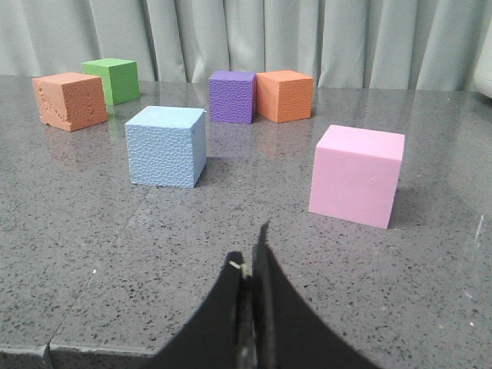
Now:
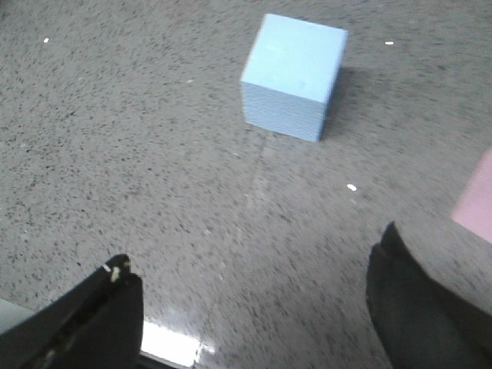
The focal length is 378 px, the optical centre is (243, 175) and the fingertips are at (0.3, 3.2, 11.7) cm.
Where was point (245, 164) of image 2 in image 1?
[129, 203]
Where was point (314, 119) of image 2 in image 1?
[187, 155]
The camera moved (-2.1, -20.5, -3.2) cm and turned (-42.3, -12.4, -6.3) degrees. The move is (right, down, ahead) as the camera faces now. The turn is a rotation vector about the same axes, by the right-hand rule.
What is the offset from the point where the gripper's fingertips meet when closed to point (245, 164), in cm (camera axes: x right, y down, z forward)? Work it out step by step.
Same point in image 1: (129, 203)
Lens distortion: small
Without the rotation = (129, 203) rotated by (42.3, 12.4, 6.3) degrees = (215, -128)
Shift in y = -128 - 164 = -292 px
Pixels from centre = -128 - 175 = -303 px
Depth = (focal length · move down - pixels from centre · move ahead) / shift = (378 · (-20.5) - (-303) · (-3.2)) / (-292) = (-7749 - 969.6) / (-292) = -8718.6 / (-292) = 29.9 cm
Right of the camera = (x - centre x) · depth / focal length = (245 - 243) · 29.9 / 378 = 0.2 cm
Down from the camera = (y - centre y) · depth / focal length = (164 - 175) · 29.9 / 378 = -0.9 cm
Offset = (right, down, depth) - fingertips = (0.2, -0.9, 29.9) - (0.3, 3.2, 11.7) = (-0.1, -4.1, 18.2) cm
Is that point where the fingertips would close? no
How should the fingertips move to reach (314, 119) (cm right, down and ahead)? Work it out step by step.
Same point in image 1: (187, 155)
Lens distortion: small
Without the rotation = (187, 155) rotated by (42.3, 12.4, 6.3) degrees = (292, -210)
Shift in y = -210 - 119 = -329 px
Pixels from centre = -210 - 175 = -385 px
Depth = (focal length · move down - pixels from centre · move ahead) / shift = (378 · (-20.5) - (-385) · (-3.2)) / (-329) = (-7749 - 1232) / (-329) = -8981 / (-329) = 27.3 cm
Right of the camera = (x - centre x) · depth / focal length = (314 - 243) · 27.3 / 378 = 5.1 cm
Down from the camera = (y - centre y) · depth / focal length = (119 - 175) · 27.3 / 378 = -4.0 cm
Offset = (right, down, depth) - fingertips = (5.1, -4.0, 27.3) - (0.3, 3.2, 11.7) = (4.8, -7.2, 15.6) cm
Is that point where the fingertips would close? no
